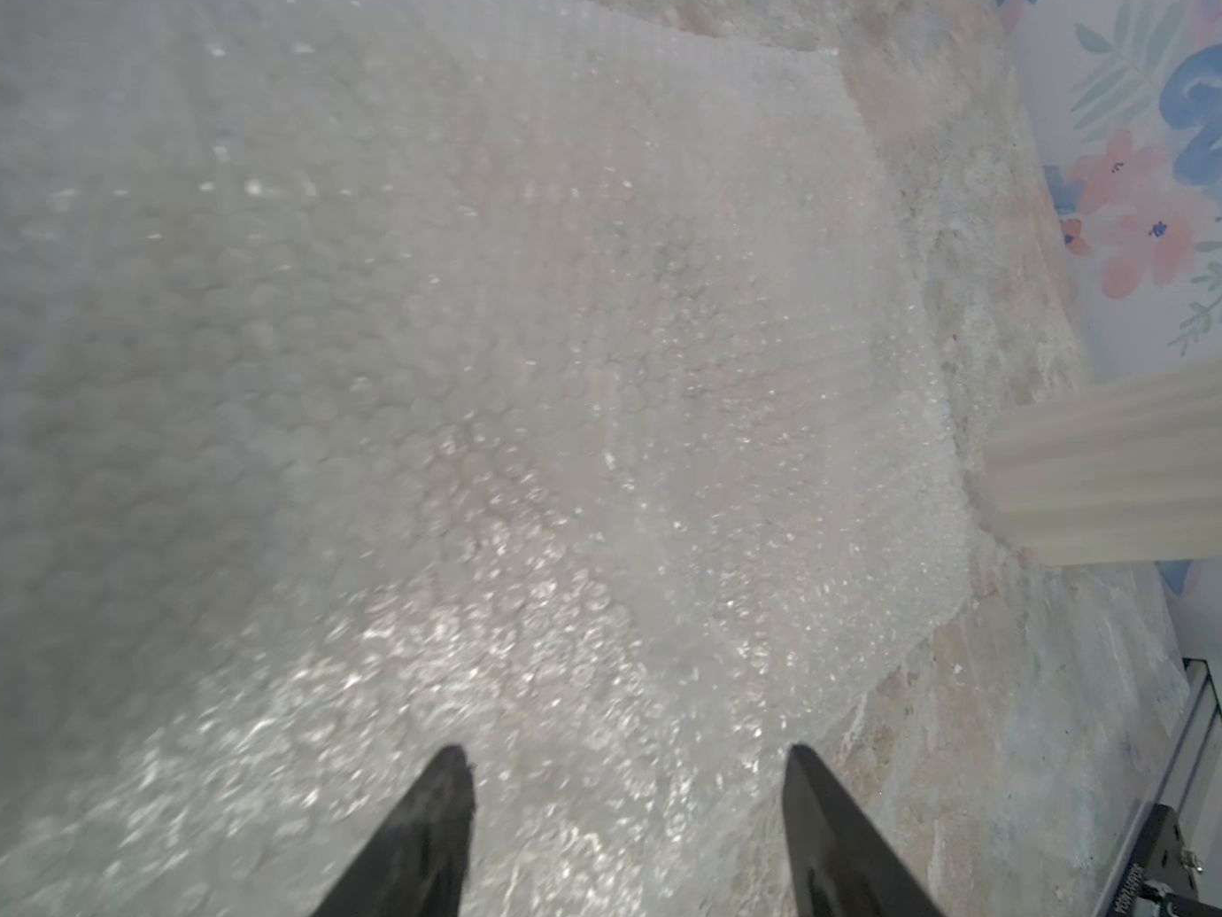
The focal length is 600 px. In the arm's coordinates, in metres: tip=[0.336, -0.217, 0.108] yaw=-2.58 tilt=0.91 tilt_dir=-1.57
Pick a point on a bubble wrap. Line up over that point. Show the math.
Bubble wrap: pixel (367, 357)
Spot straight below the gripper: (446, 695)
Error right in the image: about -0.031 m
Error up in the image: about 0.088 m
Image right, in the arm's axes = (cos(yaw), sin(yaw)) = (cos(-2.58), sin(-2.58)) = (-0.846, -0.533)
Image up, in the arm's axes = (-sin(yaw), cos(yaw)) = (0.533, -0.846)
Move = error right * image right + error up * image up = -0.031 * (-0.846, -0.533) + 0.088 * (0.533, -0.846) = (0.073, -0.058) m
New position = tip + move = (0.336, -0.217) + (0.073, -0.058) = (0.409, -0.275) m
Length of the move = sqrt(0.073^2 + (-0.058)^2) = 0.093 m
Lined up before moving (within 0.02 m)? 0.093 >= 0.02, so no
